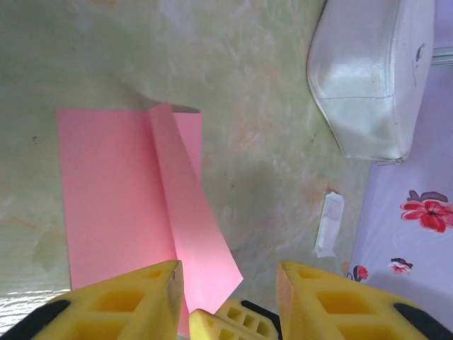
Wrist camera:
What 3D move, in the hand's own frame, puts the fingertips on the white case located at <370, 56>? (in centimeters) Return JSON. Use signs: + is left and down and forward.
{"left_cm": -14.3, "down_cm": -3.6, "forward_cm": 24.1}
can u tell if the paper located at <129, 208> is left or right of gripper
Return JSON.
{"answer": "left"}
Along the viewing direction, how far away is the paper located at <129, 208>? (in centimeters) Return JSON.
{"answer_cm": 17.4}
